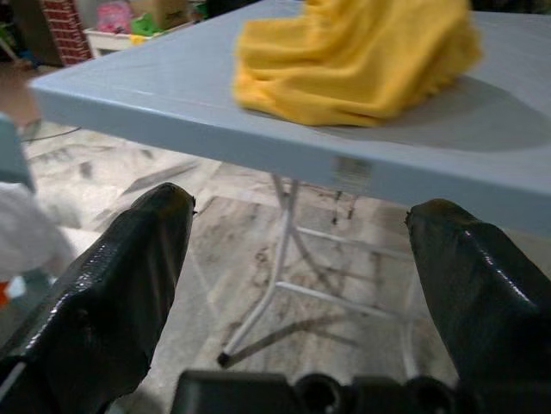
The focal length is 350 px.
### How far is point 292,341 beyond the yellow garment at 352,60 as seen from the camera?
About 66.6 cm.

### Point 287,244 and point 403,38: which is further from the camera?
Point 287,244.

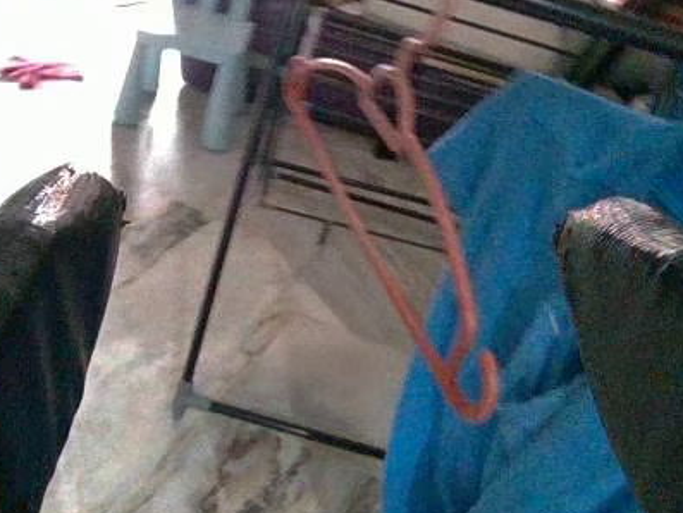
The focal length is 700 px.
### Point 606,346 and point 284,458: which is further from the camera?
Point 284,458.

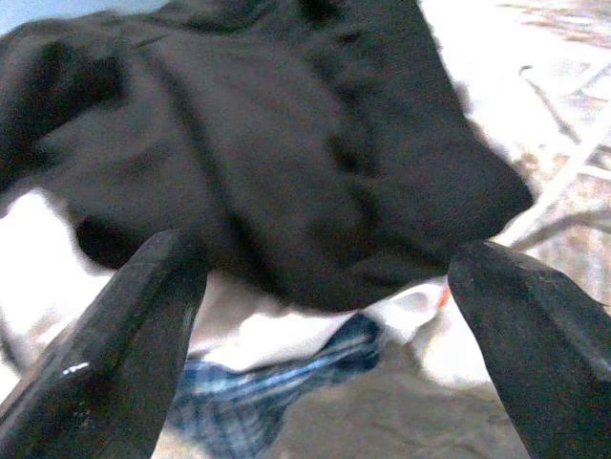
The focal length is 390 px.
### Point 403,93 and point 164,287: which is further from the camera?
Point 403,93.

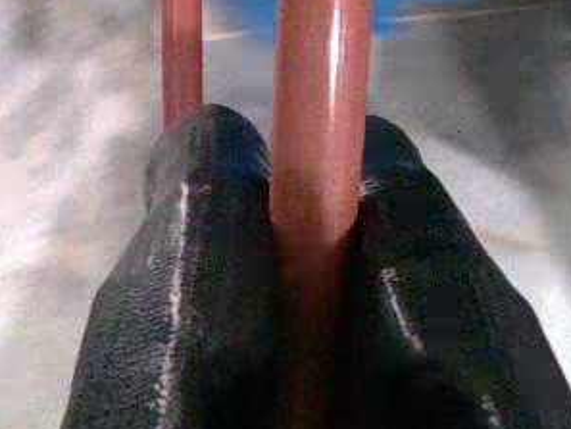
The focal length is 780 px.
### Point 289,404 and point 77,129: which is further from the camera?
Point 77,129.

